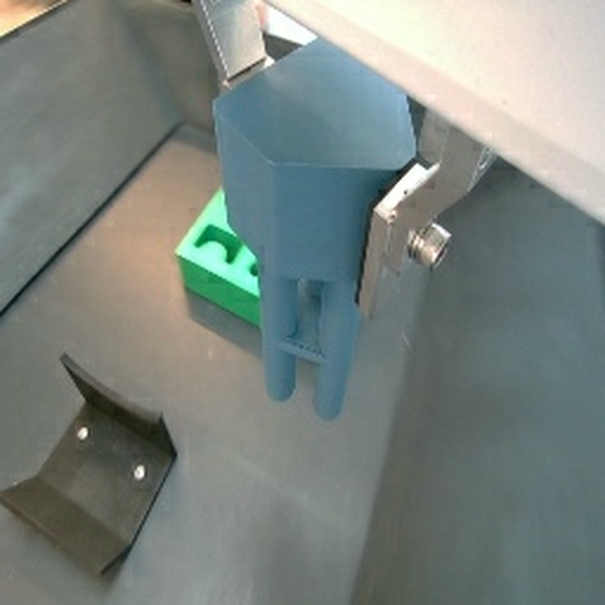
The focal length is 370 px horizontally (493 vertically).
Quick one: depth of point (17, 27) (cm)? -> 55.6 cm
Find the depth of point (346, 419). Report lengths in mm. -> 430 mm
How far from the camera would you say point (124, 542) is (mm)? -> 349 mm
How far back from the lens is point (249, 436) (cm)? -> 41.5 cm
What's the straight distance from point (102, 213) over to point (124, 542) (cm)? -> 38.2 cm
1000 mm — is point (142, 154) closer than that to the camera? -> yes
